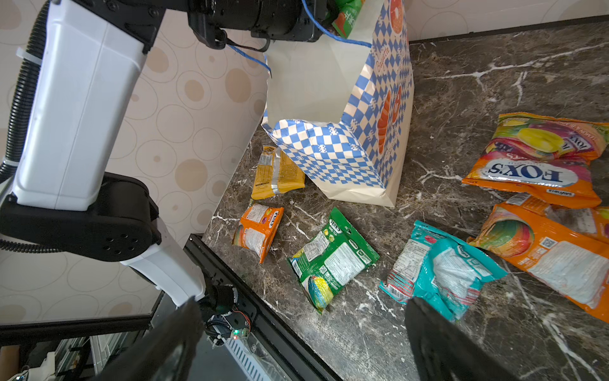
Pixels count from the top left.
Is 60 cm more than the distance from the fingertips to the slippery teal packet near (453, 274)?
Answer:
Yes.
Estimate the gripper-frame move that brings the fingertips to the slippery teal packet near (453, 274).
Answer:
22.2 cm to the right, 16.0 cm down, 17.0 cm forward.
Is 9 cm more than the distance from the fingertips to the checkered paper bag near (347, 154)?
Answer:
No.
